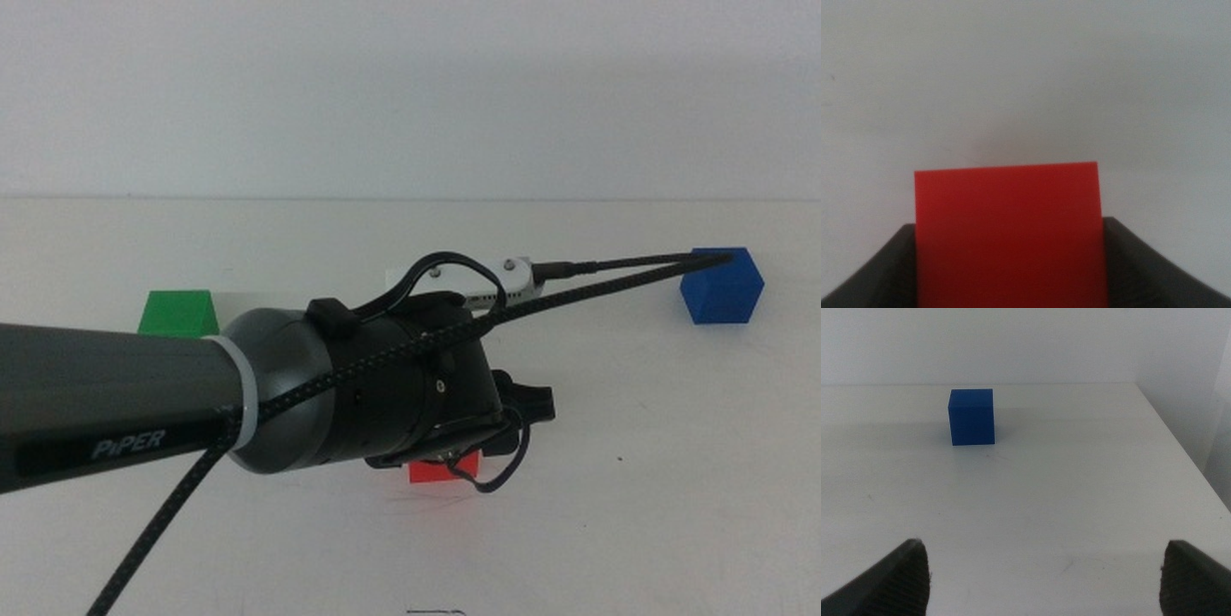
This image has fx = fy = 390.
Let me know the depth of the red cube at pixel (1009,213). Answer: 11.2 cm
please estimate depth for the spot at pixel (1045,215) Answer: 11.3 cm
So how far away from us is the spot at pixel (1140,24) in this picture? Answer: 18.9 cm
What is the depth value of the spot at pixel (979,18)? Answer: 18.2 cm
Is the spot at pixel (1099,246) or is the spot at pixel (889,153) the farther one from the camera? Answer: the spot at pixel (889,153)
